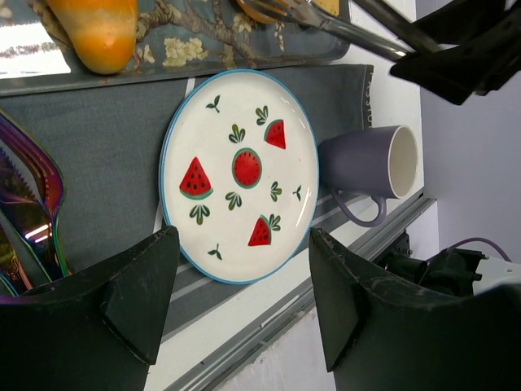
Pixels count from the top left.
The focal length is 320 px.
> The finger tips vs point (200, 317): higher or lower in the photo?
higher
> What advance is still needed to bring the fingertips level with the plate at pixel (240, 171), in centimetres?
14 cm
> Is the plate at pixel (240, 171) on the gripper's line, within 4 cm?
no
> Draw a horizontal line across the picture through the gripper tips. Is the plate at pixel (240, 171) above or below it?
above
